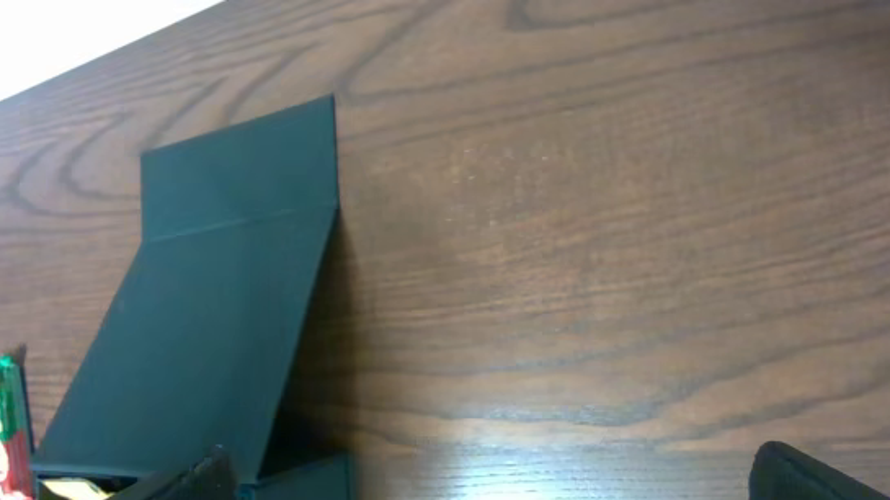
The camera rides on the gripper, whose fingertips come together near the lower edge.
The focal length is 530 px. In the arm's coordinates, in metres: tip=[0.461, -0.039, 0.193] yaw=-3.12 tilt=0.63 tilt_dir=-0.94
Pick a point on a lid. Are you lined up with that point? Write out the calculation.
Lid: pixel (175, 389)
Where the gripper would land if it went straight down: (633, 386)
Gap right in the image ≈ -0.272 m
Gap up in the image ≈ -0.010 m
Image right, in the arm's axes = (cos(yaw), sin(yaw)) = (cos(-3.12), sin(-3.12)) = (-1.000, -0.022)
Image up, in the arm's axes = (-sin(yaw), cos(yaw)) = (0.022, -1.000)
Move = gap right × image right + gap up × image up = -0.272 × (-1.000, -0.022) + (-0.010) × (0.022, -1.000) = (0.272, 0.016) m
Goal = tip + move = (0.461, -0.039) + (0.272, 0.016) = (0.733, -0.023) m
Distance to move = √(0.272² + 0.016²) = 0.272 m
Lined up (within 0.02 m)? 0.272 ≥ 0.02, so no
